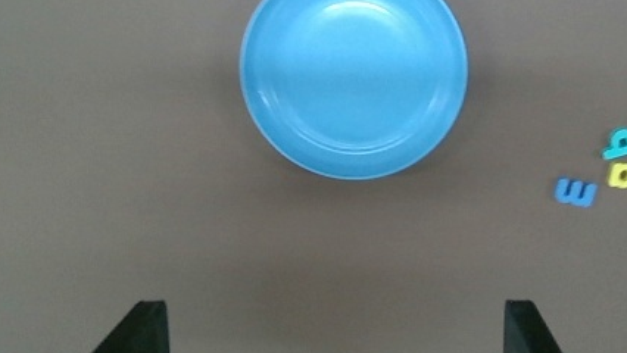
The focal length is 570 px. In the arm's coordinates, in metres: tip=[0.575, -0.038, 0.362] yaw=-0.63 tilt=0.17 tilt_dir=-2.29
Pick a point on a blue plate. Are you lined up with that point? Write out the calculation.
Blue plate: at (355, 58)
Going straight down, the gripper lands at: (368, 66)
Offset right in the picture ≈ -0.012 m
Offset up in the picture ≈ 0.008 m
Picture right, in the arm's axes = (cos(yaw), sin(yaw)) = (cos(-0.63), sin(-0.63)) = (0.808, -0.589)
Picture up, in the arm's axes = (-sin(yaw), cos(yaw)) = (0.589, 0.808)
Move = offset right · picture right + offset up · picture up = -0.012 · (0.808, -0.589) + 0.008 · (0.589, 0.808) = (-0.005, 0.014) m
Goal = tip + move = (0.575, -0.038) + (-0.005, 0.014) = (0.570, -0.024) m
Distance to move = √((-0.005)² + 0.014²) = 0.015 m
Lined up (within 0.02 m)? 0.015 < 0.02, so yes
